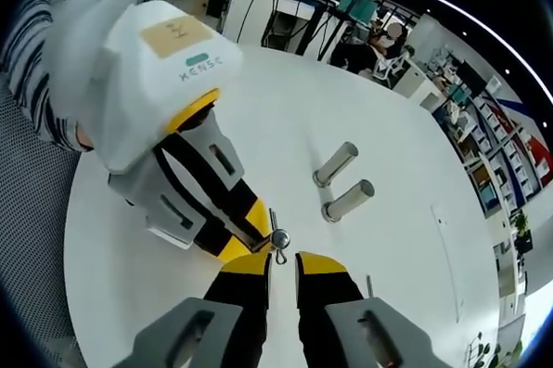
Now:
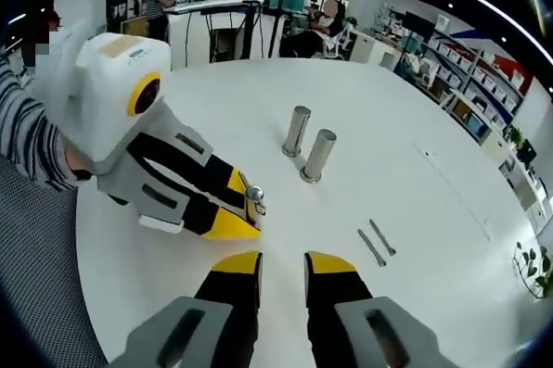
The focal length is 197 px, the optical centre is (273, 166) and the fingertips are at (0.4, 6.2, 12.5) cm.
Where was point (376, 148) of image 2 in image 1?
[399, 203]
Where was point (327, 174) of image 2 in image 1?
[347, 220]
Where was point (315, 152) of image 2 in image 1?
[347, 197]
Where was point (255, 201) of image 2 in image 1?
[277, 247]
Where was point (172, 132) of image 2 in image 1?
[207, 139]
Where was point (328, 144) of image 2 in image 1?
[364, 197]
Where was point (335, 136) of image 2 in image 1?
[373, 192]
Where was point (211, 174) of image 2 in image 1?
[233, 200]
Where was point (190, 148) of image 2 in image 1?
[220, 165]
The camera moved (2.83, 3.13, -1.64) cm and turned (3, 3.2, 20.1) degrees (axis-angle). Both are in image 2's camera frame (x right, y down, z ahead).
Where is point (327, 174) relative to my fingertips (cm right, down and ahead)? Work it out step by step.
Same point in image 1: (347, 220)
Lens distortion: small
With the camera's turn undone = (347, 220) rotated by (-3, -3.2, -20.1) degrees = (351, 203)
Disparity in y = 203 - 174 = 29 px
Pixels from centre = 203 - 166 = 37 px
Depth = (focal length × move down - pixels from centre × move ahead) / disparity = (197 × 3.13 - 37 × (-1.64)) / 29 = (616.61 - (-60.68)) / 29 = 677.29 / 29 = 23.4 cm
Right of the camera ≈ 6.6 cm
Down from the camera ≈ 1.1 cm
Offset = (right, down, depth) - fingertips = (6.6, 1.1, 23.4) - (0.4, 6.2, 12.5) = (6.2, -5.1, 10.9) cm
Is that point where the fingertips would close? no
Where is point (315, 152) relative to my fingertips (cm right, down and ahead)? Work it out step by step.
Same point in image 1: (347, 197)
Lens distortion: small
With the camera's turn undone = (347, 197) rotated by (-3, -3.2, -20.1) degrees = (343, 182)
Disparity in y = 182 - 152 = 30 px
Pixels from centre = 182 - 166 = 16 px
Depth = (focal length × move down - pixels from centre × move ahead) / disparity = (197 × 3.13 - 16 × (-1.64)) / 30 = (616.61 - (-26.24)) / 30 = 642.85 / 30 = 21.4 cm
Right of the camera = (x - centre x) × depth / focal length = (315 - 273) × 21.4 / 197 = 4.6 cm
Down from the camera = (y - centre y) × depth / focal length = (152 - 166) × 21.4 / 197 = -1.5 cm
Offset = (right, down, depth) - fingertips = (4.6, -1.5, 21.4) - (0.4, 6.2, 12.5) = (4.2, -7.7, 8.9) cm
Is that point where the fingertips would close? no
